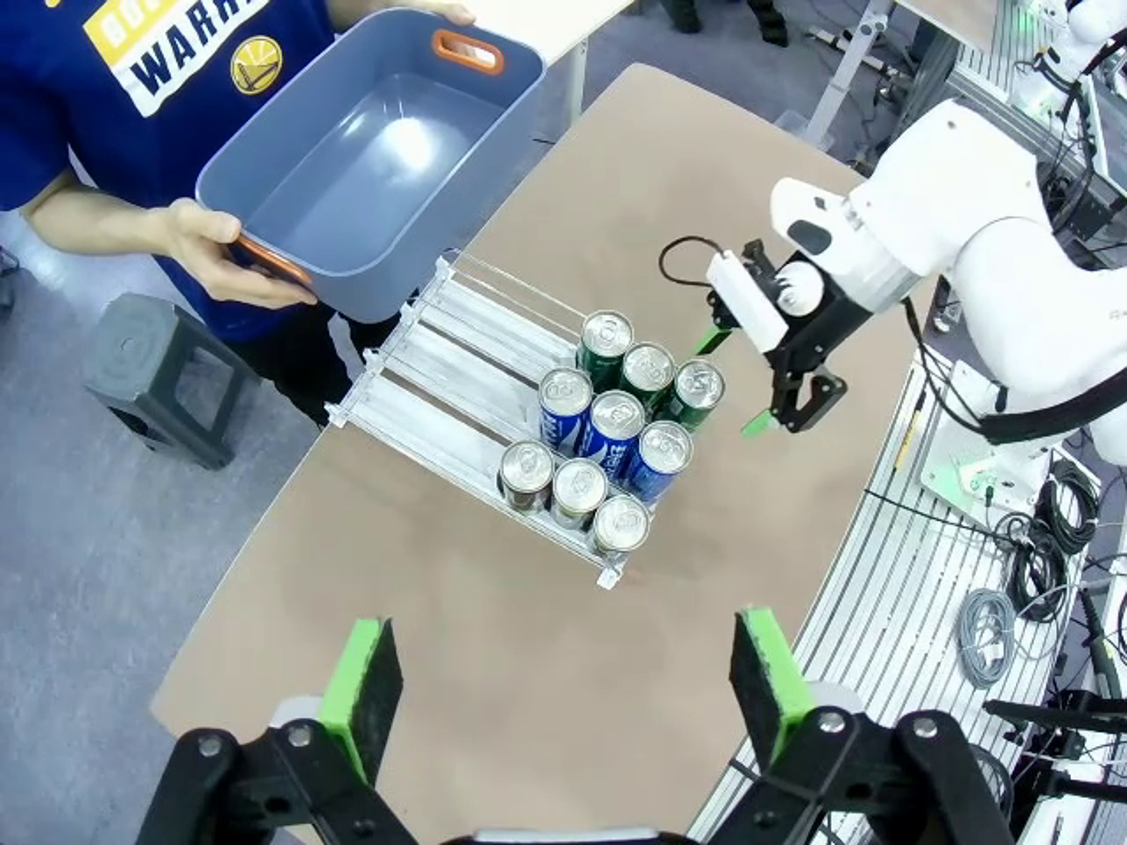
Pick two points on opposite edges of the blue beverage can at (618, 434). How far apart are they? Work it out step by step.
Physical size ≈ 4.5 cm
Endpoints: (588, 422), (635, 442)
Size in the image = √((635 − 588)² + (442 − 422)²) = 51 px
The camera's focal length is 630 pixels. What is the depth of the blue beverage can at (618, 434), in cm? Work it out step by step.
Depth = focal length × physical size ÷ size in the image = 630 × 4.5 ÷ 51 = 55.6 cm
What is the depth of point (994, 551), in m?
0.694
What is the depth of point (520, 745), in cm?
62.7
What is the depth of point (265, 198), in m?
0.493
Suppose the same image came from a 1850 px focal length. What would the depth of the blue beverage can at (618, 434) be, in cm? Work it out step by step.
Depth = focal length × physical size ÷ size in the image = 1850 × 4.5 ÷ 51 = 163.2 cm
